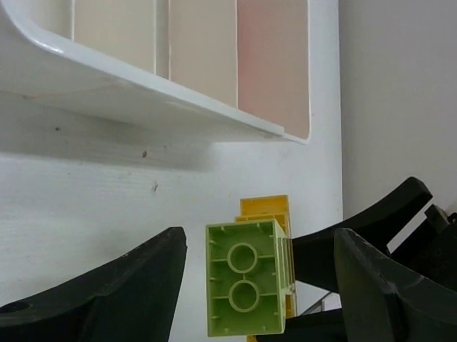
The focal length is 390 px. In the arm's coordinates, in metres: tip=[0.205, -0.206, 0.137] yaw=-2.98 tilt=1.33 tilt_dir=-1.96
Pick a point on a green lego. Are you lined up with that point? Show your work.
Green lego: pixel (248, 252)
Spot straight below the gripper: (32, 234)
Offset right in the picture ≈ 0.018 m
Offset up in the picture ≈ -0.008 m
Picture right, in the arm's axes = (cos(yaw), sin(yaw)) = (cos(-2.98), sin(-2.98)) = (-0.987, -0.161)
Picture up, in the arm's axes = (-sin(yaw), cos(yaw)) = (0.161, -0.987)
Move = offset right · picture right + offset up · picture up = 0.018 · (-0.987, -0.161) + (-0.008) · (0.161, -0.987) = (-0.019, 0.005) m
Target = tip + move = (0.205, -0.206) + (-0.019, 0.005) = (0.186, -0.201) m
Distance to move = √((-0.019)² + 0.005²) = 0.01965 m
Lined up (within 0.02 m)? 0.01965 < 0.02, so yes
